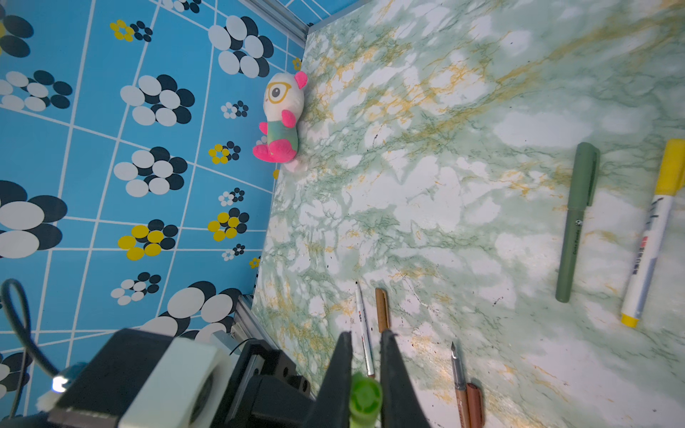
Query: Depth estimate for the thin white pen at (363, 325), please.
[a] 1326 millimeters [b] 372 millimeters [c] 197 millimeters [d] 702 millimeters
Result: b
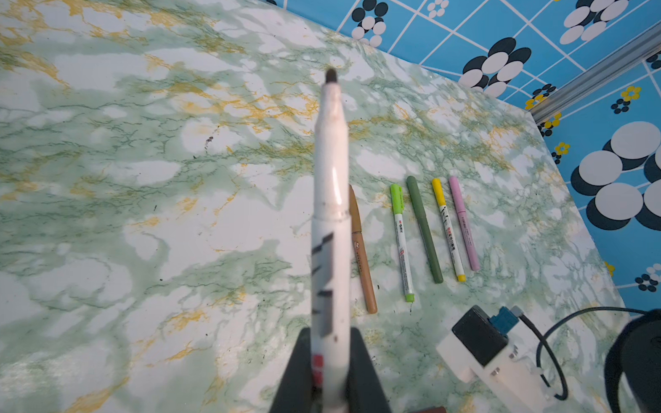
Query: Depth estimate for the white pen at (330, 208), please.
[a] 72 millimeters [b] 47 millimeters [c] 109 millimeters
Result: a
